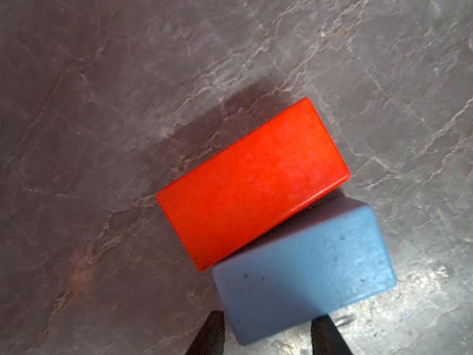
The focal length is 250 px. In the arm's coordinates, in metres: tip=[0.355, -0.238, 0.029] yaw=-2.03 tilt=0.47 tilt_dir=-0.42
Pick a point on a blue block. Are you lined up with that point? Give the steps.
Blue block: at (302, 268)
Going straight down, the gripper lands at: (268, 322)
Offset right in the picture ≈ 0.011 m
Offset up in the picture ≈ 0.023 m
Picture right, in the arm's axes = (cos(yaw), sin(yaw)) = (cos(-2.03), sin(-2.03)) = (-0.443, -0.896)
Picture up, in the arm's axes = (-sin(yaw), cos(yaw)) = (0.896, -0.443)
Move = offset right × picture right + offset up × picture up = 0.011 × (-0.443, -0.896) + 0.023 × (0.896, -0.443) = (0.016, -0.020) m
Target = tip + move = (0.355, -0.238) + (0.016, -0.020) = (0.371, -0.258) m
Distance to move = √(0.016² + (-0.020)²) = 0.026 m
Lined up (within 0.02 m)? 0.026 ≥ 0.02, so no
